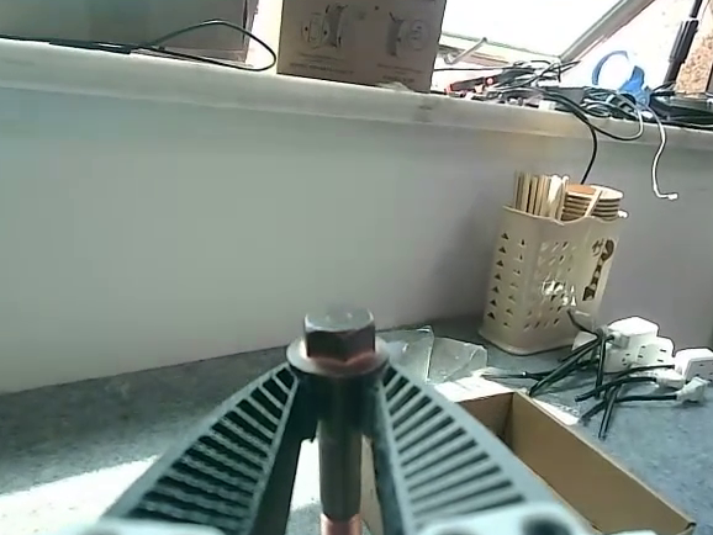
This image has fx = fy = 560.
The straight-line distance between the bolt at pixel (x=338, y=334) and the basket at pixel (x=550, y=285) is 0.54 m.
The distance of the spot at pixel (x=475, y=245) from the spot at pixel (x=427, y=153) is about 0.15 m.
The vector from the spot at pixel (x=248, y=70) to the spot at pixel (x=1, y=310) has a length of 0.27 m.
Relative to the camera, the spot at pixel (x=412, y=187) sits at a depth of 0.61 m.
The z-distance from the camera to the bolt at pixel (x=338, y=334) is 0.12 m.
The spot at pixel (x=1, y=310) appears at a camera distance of 0.43 m.
